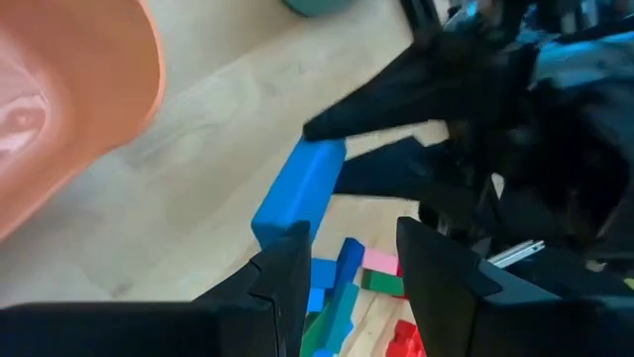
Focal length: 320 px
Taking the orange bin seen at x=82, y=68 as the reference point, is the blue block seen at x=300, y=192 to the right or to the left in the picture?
Right
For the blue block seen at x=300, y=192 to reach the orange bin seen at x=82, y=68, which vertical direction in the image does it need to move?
Up
